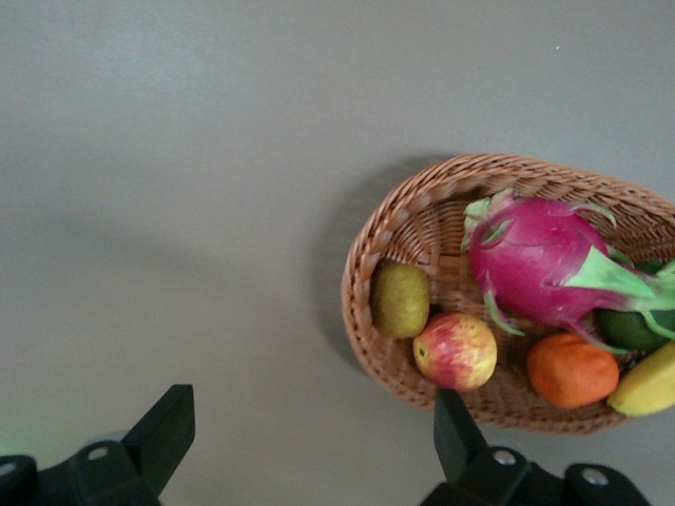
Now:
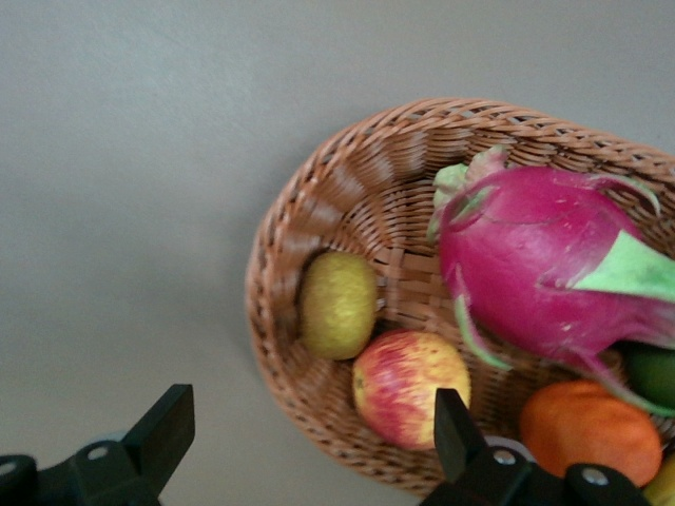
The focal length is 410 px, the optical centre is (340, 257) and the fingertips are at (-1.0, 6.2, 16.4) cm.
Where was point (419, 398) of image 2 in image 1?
[467, 359]
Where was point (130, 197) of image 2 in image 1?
[229, 232]
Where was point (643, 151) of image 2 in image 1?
[607, 180]
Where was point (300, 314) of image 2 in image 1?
[375, 310]
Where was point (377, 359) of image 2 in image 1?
[435, 337]
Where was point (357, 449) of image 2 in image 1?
[421, 395]
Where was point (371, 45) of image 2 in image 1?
[405, 101]
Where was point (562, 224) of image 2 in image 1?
[555, 245]
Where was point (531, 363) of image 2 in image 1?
[533, 323]
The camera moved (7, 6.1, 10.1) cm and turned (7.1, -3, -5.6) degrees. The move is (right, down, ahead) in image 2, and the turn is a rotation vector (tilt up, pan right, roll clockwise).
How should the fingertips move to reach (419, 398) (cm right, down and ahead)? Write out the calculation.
Match in image 1: (467, 359)
Lens distortion: small
With the camera's turn undone = (467, 359) rotated by (-7.1, 3, 5.6) degrees = (483, 431)
Shift in x = 483 - 419 = 64 px
Pixels from centre = 483 - 340 = 143 px
Depth = (focal length · move right - pixels from centre · move ahead) / shift = (410 · 7 - 143 · 10.1) / 64 = (2870 - 1444.3) / 64 = 1425.7 / 64 = 22.3 cm
Right of the camera = (x - centre x) · depth / focal length = (419 - 340) · 22.3 / 410 = 4.3 cm
Down from the camera = (y - centre y) · depth / focal length = (398 - 257) · 22.3 / 410 = 7.7 cm
Offset = (right, down, depth) - fingertips = (4.3, 7.7, 22.3) - (-1.0, 6.2, 16.4) = (5.3, 1.5, 5.9) cm
Would the fingertips close on that exact spot? no
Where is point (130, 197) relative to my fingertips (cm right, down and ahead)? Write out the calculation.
Match in image 1: (229, 232)
Lens distortion: small
With the camera's turn undone = (229, 232) rotated by (-7.1, 3, 5.6) degrees = (252, 273)
Shift in x = 252 - 130 = 122 px
Pixels from centre = 252 - 340 = -88 px
Depth = (focal length · move right - pixels from centre · move ahead) / shift = (410 · 7 - (-88) · 10.1) / 122 = (2870 - (-888.8)) / 122 = 3758.8 / 122 = 30.8 cm
Right of the camera ≈ -16.0 cm
Down from the camera ≈ -4.5 cm
Offset = (right, down, depth) - fingertips = (-16.0, -4.5, 30.8) - (-1.0, 6.2, 16.4) = (-15.0, -10.7, 14.4) cm
Would the fingertips close on that exact spot? no
